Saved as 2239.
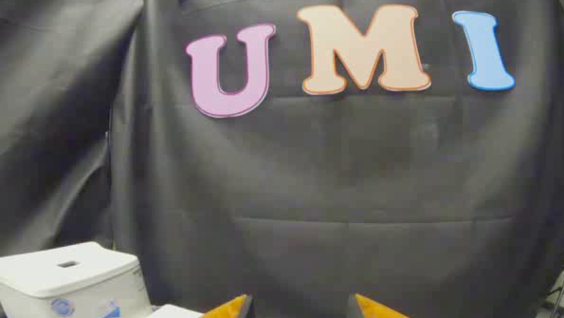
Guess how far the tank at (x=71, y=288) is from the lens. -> 15.4in, roughly.
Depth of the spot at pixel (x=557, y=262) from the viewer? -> The spot at pixel (x=557, y=262) sits about 22.5in away.
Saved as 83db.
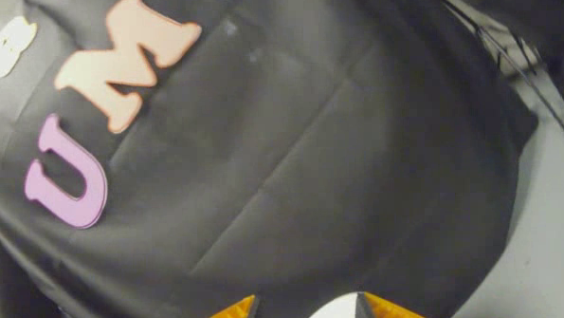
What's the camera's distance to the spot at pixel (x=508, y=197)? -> 24.0in, roughly.
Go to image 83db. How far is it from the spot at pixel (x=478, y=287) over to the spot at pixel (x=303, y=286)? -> 15.6in or so.
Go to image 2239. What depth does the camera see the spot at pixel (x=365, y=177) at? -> 27.3in, roughly.
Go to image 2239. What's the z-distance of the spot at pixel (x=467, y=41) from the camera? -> The spot at pixel (x=467, y=41) sits about 27.1in away.
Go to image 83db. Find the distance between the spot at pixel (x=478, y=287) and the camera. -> I'd say 20.2in.
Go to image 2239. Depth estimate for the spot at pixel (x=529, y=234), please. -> It's 23.6in away.
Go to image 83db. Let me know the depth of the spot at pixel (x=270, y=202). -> 24.5in or so.
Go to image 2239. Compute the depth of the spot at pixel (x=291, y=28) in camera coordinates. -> The spot at pixel (x=291, y=28) sits about 31.2in away.
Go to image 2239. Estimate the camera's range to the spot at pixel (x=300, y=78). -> That's 29.9in.
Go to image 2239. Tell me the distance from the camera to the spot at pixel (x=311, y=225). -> The depth is 27.4in.
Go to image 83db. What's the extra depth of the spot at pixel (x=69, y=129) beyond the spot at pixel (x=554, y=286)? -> 15.0in, approximately.
